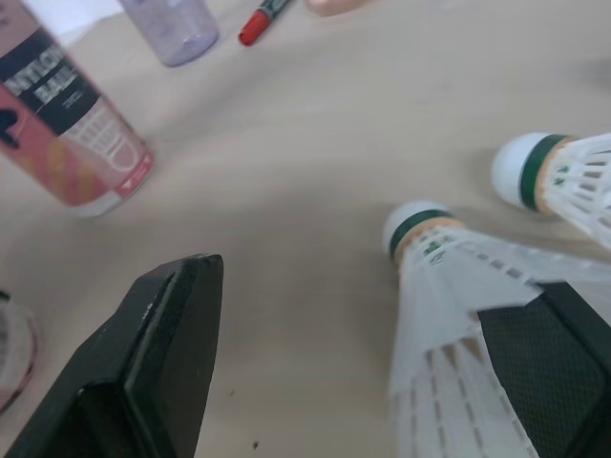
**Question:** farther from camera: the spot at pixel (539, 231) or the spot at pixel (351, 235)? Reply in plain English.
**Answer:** Of the two, the spot at pixel (539, 231) and the spot at pixel (351, 235), the farther is the spot at pixel (351, 235).

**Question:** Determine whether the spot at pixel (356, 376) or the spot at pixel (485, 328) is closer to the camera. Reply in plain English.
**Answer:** Between the spot at pixel (356, 376) and the spot at pixel (485, 328), the one that comes first in depth is the spot at pixel (485, 328).

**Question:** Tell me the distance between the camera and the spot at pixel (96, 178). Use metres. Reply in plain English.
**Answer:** The spot at pixel (96, 178) is at a depth of 0.231m.

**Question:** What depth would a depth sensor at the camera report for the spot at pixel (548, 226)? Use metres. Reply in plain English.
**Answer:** From where the picture was taken, the spot at pixel (548, 226) is about 0.129m away.

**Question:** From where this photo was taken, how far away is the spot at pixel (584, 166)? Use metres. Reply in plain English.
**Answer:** The depth at the spot at pixel (584, 166) is 0.111m.

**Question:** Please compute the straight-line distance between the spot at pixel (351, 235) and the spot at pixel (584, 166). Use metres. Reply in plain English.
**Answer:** The Euclidean distance from the spot at pixel (351, 235) to the spot at pixel (584, 166) measures 0.081m.

